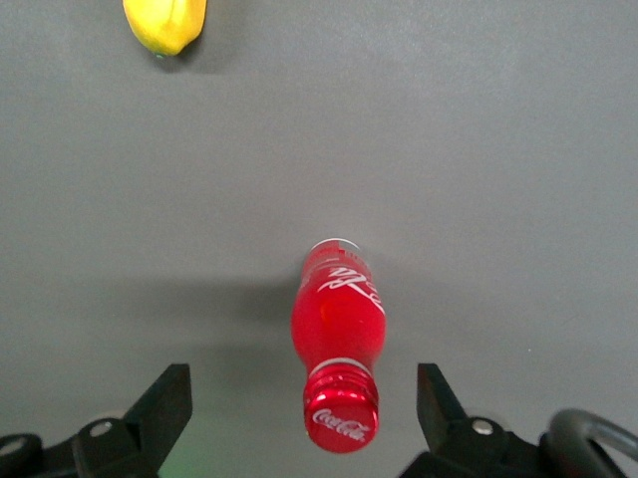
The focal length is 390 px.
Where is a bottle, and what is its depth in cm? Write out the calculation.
Pixel: (337, 324)
Edges: (295, 346), (382, 346)
Span in the image = 382 - 295 = 87 px
True span ≈ 3.8 cm
Distance from the camera = focal length · true span / span in the image = 390 · 3.8 / 87 = 17.0 cm
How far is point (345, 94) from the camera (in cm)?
28.6
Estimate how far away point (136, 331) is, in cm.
32.3
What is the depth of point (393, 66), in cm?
28.2
